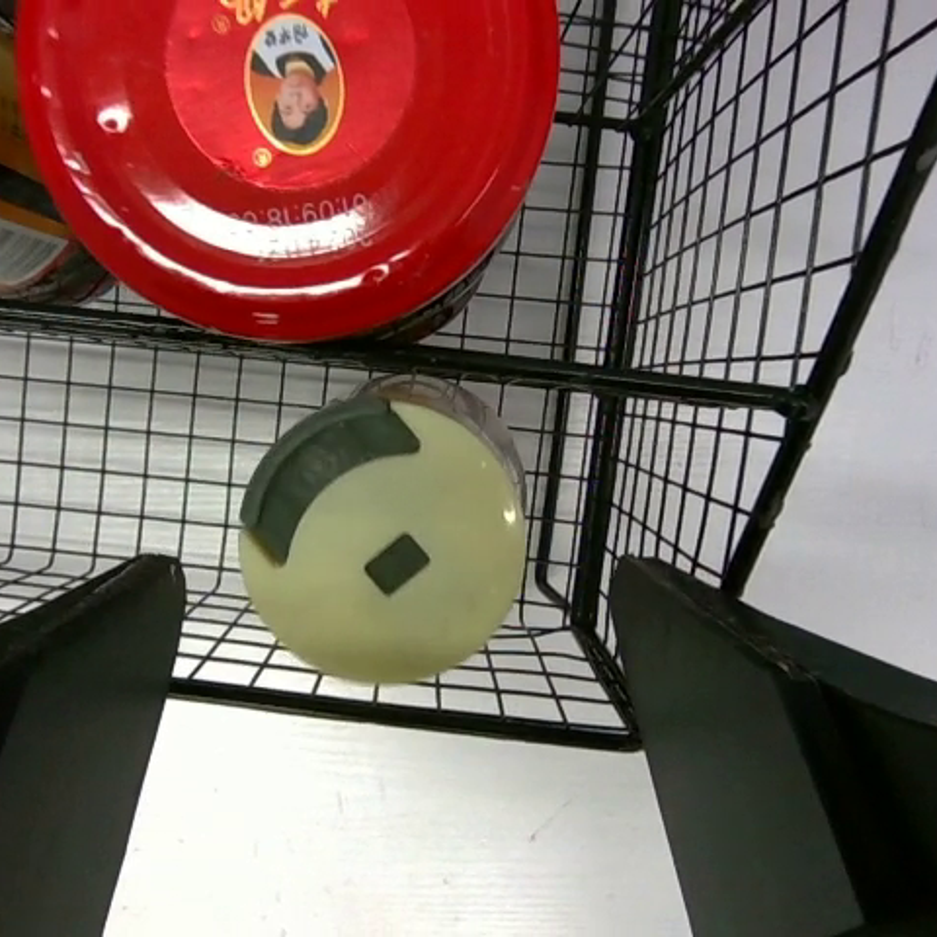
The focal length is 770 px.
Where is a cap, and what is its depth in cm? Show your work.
Pixel: (289, 170)
Endpoints: (41, 170), (535, 170)
Apparent span = 535 − 41 = 494 px
True span ≈ 6.0 cm
Depth = focal length × true span / apparent span = 770 × 6.0 / 494 = 9.4 cm
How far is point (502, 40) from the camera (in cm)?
8.8
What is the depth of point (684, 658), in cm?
11.2
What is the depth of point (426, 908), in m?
0.283
